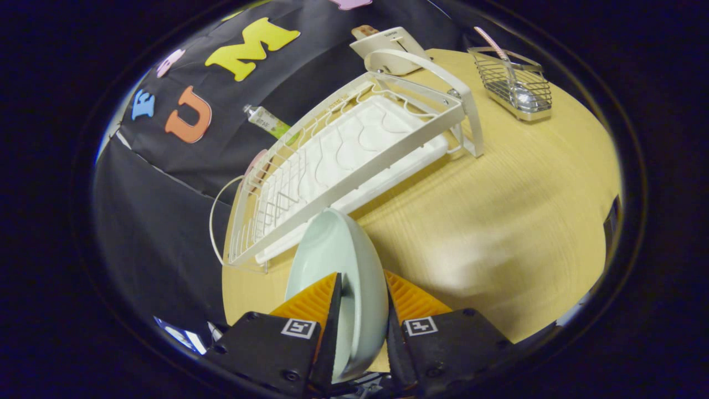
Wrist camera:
[request] What's the depth of the point located at [269, 121] in this frame in cm?
[reply] Approx. 39.8 cm.
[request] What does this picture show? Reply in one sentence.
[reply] A gripper with orange-tipped jaws holds a pale green bowl beside a white dish rack on a light wooden table.
[request] Tell me how far into the scene the point at [390, 119] sits, measured from the camera. [cm]
[reply] Approx. 25.1 cm.
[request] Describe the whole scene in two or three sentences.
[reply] Through a round fisheye view, a black and orange gripper grasps a pale green bowl at the edge of a light wooden table. A white wire dish rack with a tray stands in the middle, and a small metal wire basket sits at the upper right. Behind the table is a dark covering with colourful letters on it.
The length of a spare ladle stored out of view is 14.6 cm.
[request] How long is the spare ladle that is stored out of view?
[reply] The spare ladle is 14.6 cm long.
[request] What's the length of the vector from the point located at [269, 121] to the pale wooden table located at [499, 210] in cm?
[reply] Approx. 53.7 cm.
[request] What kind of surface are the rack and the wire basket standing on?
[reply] A light wooden tabletop
